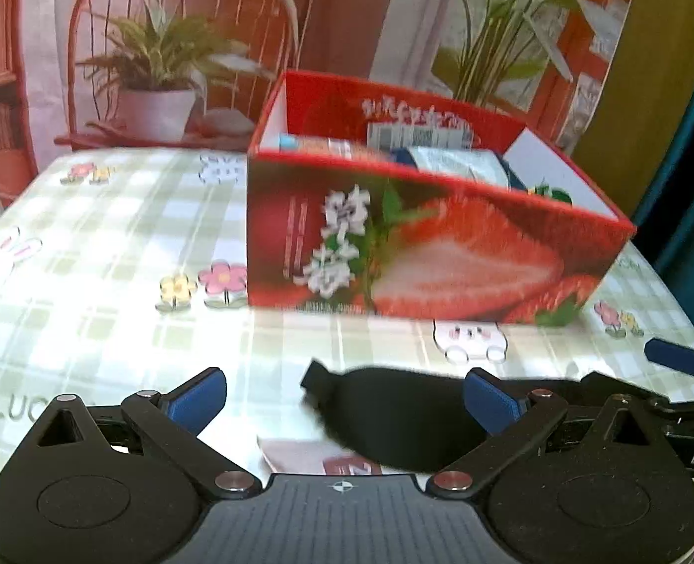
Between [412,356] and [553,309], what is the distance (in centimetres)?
14.5

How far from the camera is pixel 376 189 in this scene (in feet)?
0.694

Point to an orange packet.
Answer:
[330,146]

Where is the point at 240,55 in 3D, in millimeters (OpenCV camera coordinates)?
(-152, -324, 443)

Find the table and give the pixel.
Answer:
(103, 246)

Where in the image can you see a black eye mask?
[390, 419]

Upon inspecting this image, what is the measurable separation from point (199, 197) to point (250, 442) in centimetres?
27.2

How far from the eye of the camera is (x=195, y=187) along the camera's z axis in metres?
0.384

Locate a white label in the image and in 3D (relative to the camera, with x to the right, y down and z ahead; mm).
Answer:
(454, 163), at (100, -109, 321)

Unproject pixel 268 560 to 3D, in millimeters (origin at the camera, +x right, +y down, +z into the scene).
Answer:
(-11, 39, 41)

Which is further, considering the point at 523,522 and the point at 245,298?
the point at 245,298

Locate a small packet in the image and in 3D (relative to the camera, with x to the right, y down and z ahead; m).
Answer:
[310,458], at (-0.021, 0.103, 0.197)

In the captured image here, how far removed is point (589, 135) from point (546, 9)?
0.883 ft

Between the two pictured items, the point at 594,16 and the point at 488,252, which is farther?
the point at 594,16

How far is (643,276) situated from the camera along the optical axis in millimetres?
439

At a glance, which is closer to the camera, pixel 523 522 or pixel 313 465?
pixel 523 522

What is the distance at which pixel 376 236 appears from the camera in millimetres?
235

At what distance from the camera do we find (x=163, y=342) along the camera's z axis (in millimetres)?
238

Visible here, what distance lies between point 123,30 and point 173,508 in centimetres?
61.9

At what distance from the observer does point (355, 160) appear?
20.2cm

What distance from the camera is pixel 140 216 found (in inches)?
13.03

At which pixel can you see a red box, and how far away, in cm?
(425,255), 24.9 cm

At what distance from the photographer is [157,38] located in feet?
1.325
